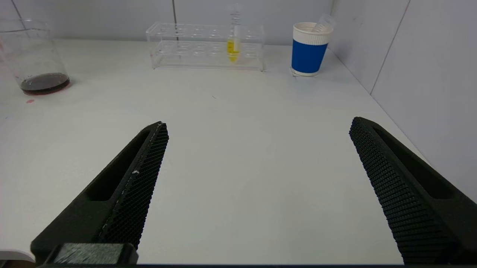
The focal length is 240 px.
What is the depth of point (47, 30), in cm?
39.5
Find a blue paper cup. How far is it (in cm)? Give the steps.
Location: (310, 41)
Edge pixels: (309, 75), (313, 22)
Size in pixels = √((313 − 309)² + (75 − 22)²) = 53 px
Real size ≈ 11.0 cm
Depth = focal length × real size / size in pixels = 240 × 11.0 / 53 = 49.8 cm
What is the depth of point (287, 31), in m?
0.657
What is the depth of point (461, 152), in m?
0.272
